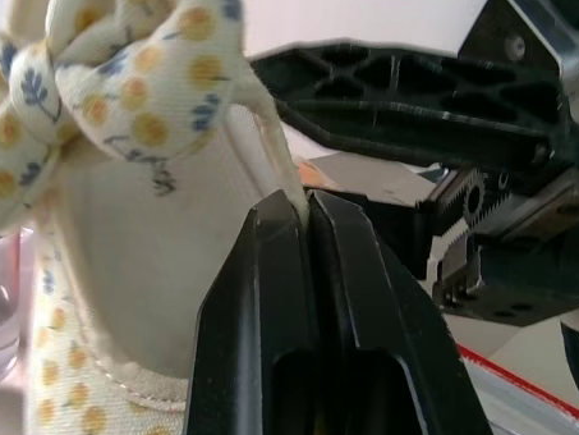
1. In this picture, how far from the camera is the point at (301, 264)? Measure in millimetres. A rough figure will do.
70 mm
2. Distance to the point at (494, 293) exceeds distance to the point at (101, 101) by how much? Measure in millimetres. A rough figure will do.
56 mm
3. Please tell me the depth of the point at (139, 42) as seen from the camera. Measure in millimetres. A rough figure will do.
69 mm
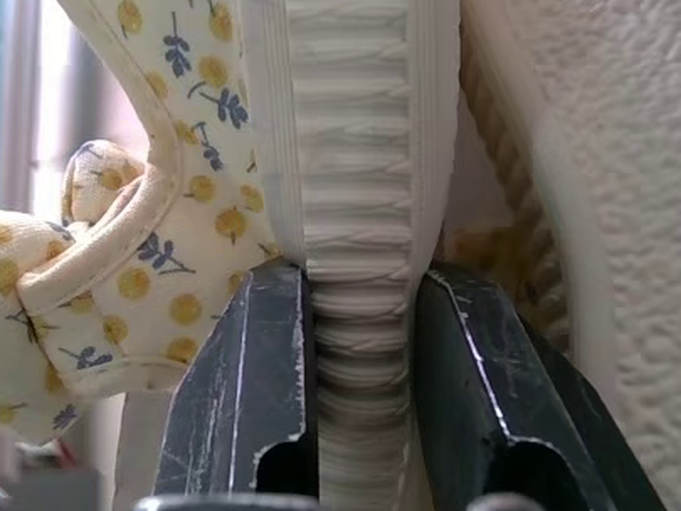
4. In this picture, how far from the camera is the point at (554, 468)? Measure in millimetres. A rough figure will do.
63 mm
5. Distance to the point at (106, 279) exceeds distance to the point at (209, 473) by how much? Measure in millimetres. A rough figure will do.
56 mm
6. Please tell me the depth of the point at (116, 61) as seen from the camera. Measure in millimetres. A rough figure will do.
114 mm
